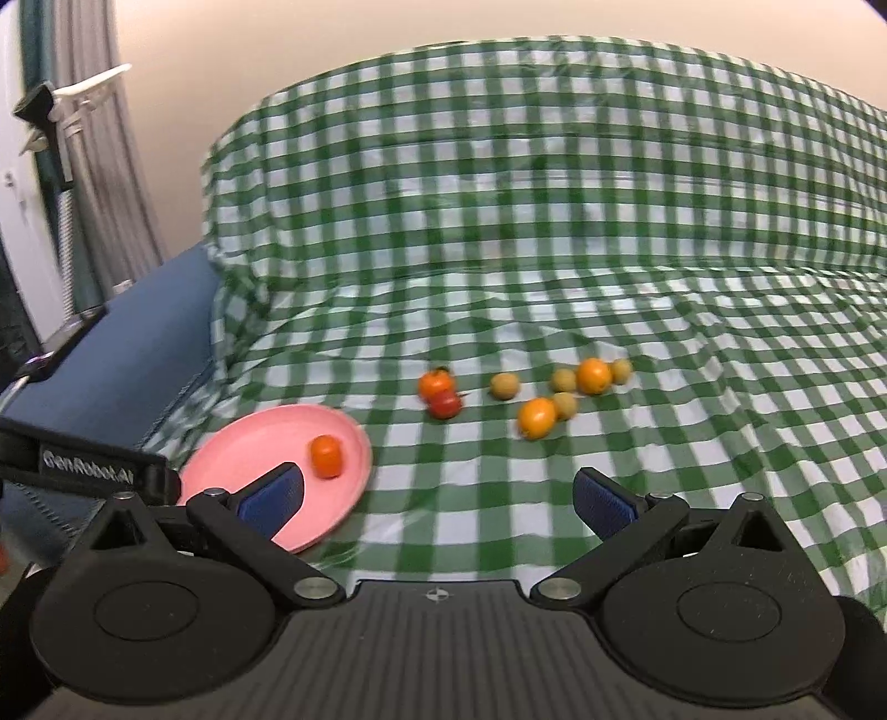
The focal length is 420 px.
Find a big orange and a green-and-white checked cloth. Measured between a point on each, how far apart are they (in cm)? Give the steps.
Big orange: pixel (592, 376), depth ≈ 41.2 cm
Green-and-white checked cloth: pixel (521, 206), depth ≈ 63.8 cm
Gap in the image plane ≈ 27.8 cm
Depth gap = 63.8 − 41.2 = 22.6 cm
Distance = √(gap in the image plane² + depth gap²) = √(27.8² + 22.6²) = 35.8 cm
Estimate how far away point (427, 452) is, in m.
0.39
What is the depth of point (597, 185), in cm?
61.4
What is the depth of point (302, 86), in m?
0.61
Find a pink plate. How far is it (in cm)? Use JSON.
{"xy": [275, 436], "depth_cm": 41.6}
